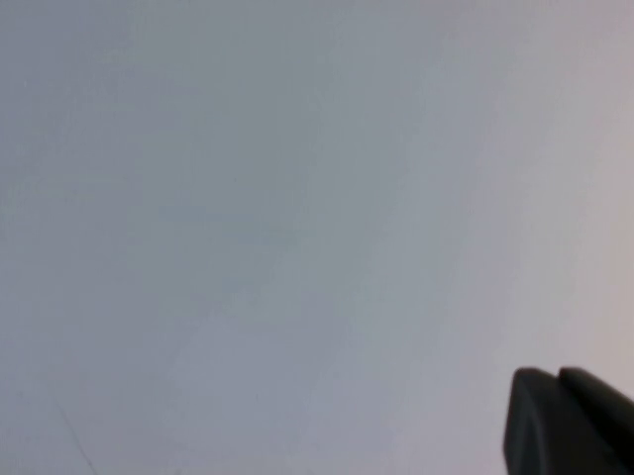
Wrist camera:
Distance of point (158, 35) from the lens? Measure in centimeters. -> 30.2 cm
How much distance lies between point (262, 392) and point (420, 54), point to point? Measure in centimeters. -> 20.4 cm
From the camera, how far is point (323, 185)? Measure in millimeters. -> 325 mm
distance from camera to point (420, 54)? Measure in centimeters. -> 32.7 cm
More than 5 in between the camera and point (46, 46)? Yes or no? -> yes
